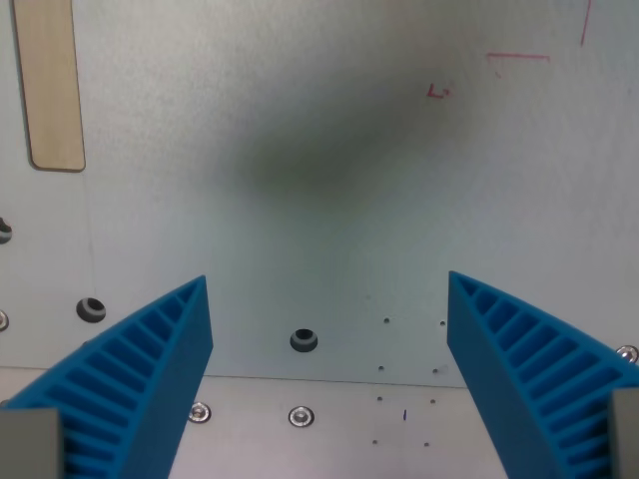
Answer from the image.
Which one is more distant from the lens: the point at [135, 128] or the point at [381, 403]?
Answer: The point at [381, 403] is more distant.
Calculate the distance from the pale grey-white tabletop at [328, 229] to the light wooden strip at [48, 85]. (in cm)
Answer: Around 13.7 cm, point to point.
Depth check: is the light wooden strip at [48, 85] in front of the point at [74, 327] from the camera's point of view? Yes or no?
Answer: Yes.
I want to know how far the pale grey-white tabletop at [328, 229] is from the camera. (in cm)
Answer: I'd estimate 28.9 cm.
